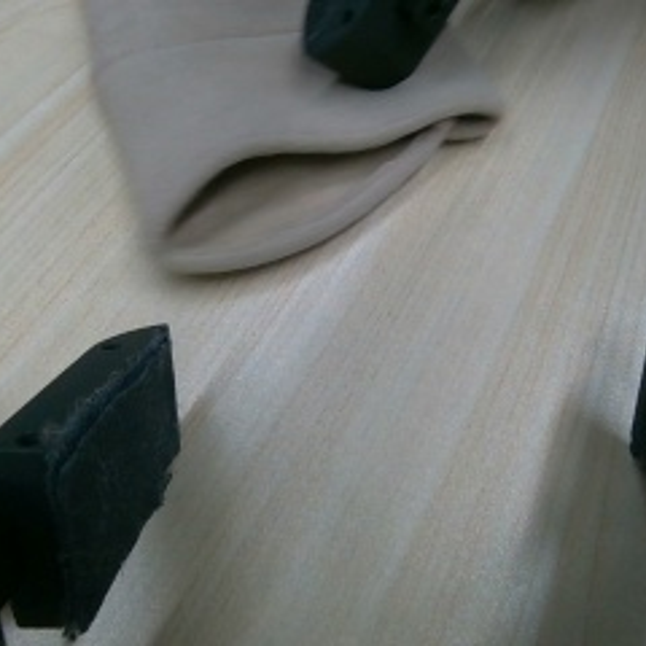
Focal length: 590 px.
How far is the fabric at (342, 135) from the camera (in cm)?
14.0
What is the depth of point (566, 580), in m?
0.095
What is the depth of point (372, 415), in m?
0.108
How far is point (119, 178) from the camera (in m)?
0.133
